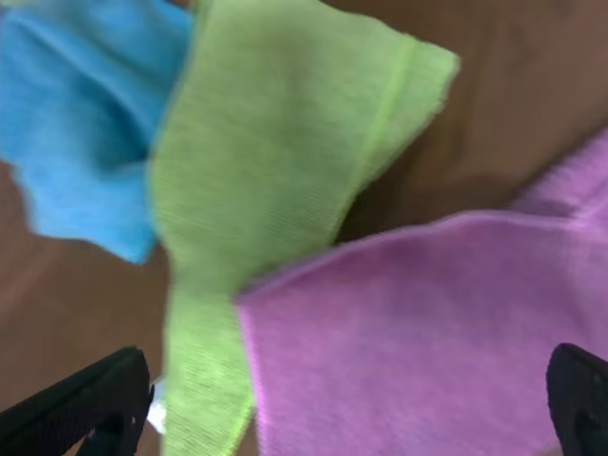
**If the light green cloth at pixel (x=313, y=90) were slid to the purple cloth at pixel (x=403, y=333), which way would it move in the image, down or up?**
down

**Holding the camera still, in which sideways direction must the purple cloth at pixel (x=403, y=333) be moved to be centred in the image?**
left

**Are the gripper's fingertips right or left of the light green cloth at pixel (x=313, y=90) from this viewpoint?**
right

